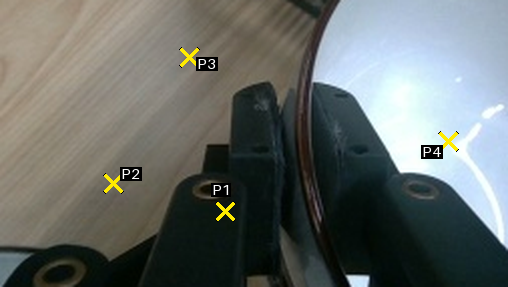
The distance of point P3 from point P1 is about 15.7 cm.
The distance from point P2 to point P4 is 14.2 cm.
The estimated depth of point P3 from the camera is 21.4 cm.
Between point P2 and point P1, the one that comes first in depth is point P1.
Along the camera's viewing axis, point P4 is 18.2 cm out.
